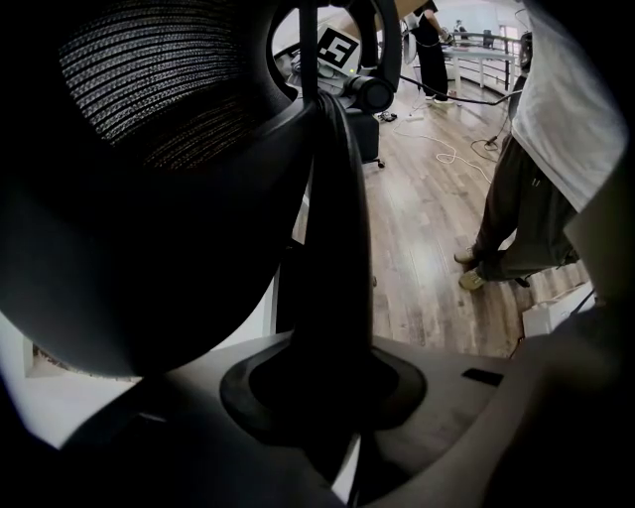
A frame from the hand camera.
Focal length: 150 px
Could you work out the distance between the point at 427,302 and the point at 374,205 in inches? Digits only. 34.9
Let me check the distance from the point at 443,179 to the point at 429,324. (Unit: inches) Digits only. 47.2
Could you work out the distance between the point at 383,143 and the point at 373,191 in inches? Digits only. 33.2
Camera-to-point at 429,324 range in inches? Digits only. 29.5
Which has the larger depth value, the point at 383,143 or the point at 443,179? point at 383,143
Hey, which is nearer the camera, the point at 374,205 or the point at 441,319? point at 441,319
